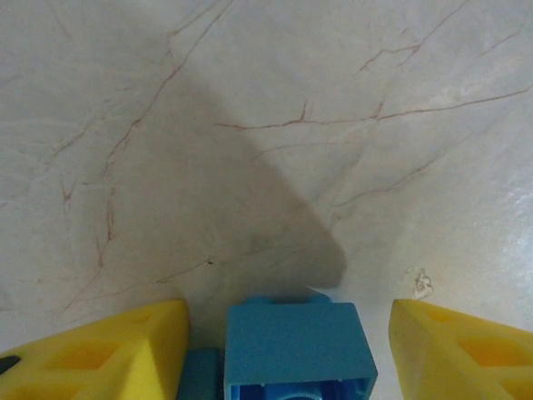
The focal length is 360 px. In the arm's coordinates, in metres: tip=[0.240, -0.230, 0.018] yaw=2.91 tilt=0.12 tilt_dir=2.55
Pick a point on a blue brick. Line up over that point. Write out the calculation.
Blue brick: pixel (300, 349)
Going straight down, the gripper lands at: (288, 318)
Offset right in the picture ≈ 0.001 m
Offset up in the picture ≈ 0.009 m, ignoring height (the point only appears below the landing spot because of the viewpoint)
Picture right, in the arm's axes = (cos(yaw), sin(yaw)) = (cos(2.91), sin(2.91)) = (-0.973, 0.230)
Picture up, in the arm's axes = (-sin(yaw), cos(yaw)) = (-0.230, -0.973)
Move = offset right × picture right + offset up × picture up = 0.001 × (-0.973, 0.230) + 0.009 × (-0.230, -0.973) = (-0.003, -0.009) m
Goal = tip + move = (0.240, -0.230) + (-0.003, -0.009) = (0.237, -0.239) m
Length of the move = √((-0.003)² + (-0.009)²) = 0.009 m
Lined up to begin with (within 0.02 m)? 0.009 < 0.02, so yes
